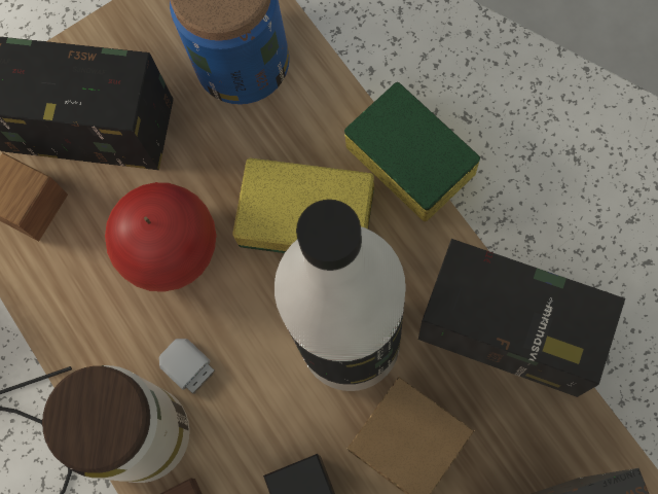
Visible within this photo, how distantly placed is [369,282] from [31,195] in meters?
0.338

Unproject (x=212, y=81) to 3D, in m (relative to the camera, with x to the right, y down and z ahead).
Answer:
(-0.092, -0.130, 0.748)

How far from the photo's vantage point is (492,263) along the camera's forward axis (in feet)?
2.165

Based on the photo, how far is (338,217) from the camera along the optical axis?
17.30 inches

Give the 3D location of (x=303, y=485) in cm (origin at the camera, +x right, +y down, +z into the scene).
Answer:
(-1.8, 16.6, 66.2)

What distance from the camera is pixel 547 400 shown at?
2.322 ft

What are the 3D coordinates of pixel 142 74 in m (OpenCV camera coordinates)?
(-0.138, -0.127, 0.704)

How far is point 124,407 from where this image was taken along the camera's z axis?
0.593m

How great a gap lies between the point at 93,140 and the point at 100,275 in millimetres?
107

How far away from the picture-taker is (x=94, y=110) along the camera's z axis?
0.698m

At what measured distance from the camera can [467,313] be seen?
2.138 ft

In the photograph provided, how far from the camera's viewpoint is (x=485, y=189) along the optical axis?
0.755 meters

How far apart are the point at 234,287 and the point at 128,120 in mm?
152

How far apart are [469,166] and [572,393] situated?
186 millimetres

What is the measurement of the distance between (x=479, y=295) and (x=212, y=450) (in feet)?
0.761

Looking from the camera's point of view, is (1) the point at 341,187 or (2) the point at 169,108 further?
(2) the point at 169,108

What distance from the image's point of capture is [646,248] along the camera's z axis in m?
0.735

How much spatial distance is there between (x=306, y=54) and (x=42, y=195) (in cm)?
24.3

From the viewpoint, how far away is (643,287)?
727mm
